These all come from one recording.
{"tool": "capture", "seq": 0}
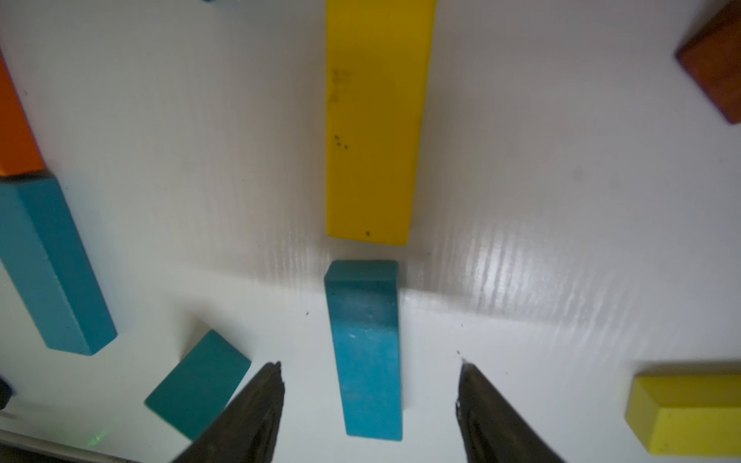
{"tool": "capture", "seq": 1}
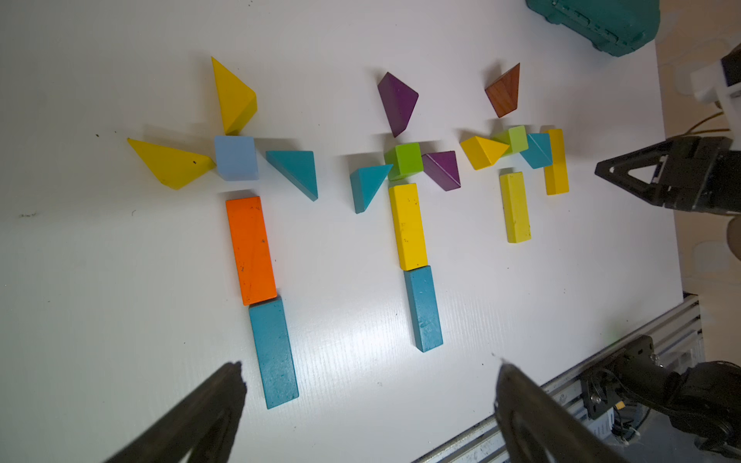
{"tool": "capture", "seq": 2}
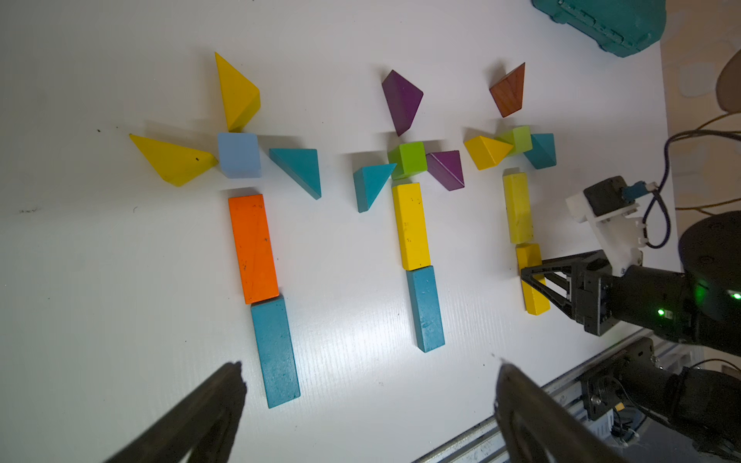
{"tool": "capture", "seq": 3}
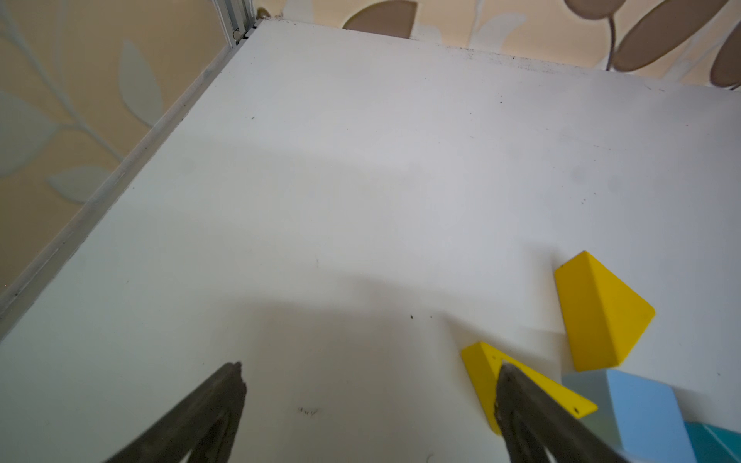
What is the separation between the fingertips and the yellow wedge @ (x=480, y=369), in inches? 2.6 in
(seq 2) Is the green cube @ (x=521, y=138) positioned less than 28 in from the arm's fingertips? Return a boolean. true
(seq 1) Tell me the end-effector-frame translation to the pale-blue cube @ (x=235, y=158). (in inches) left by 4.4 in / up by 1.6 in / forward by 6.1 in
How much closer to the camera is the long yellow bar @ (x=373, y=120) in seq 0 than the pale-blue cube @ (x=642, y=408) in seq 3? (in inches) 1.4 in
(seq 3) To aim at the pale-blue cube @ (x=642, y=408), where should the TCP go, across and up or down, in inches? right by 4.7 in / down by 1.1 in
